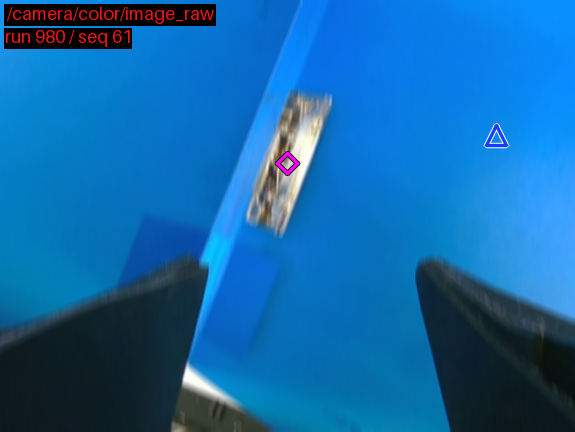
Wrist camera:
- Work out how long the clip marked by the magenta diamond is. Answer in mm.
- 101 mm
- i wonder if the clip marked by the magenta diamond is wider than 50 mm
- No
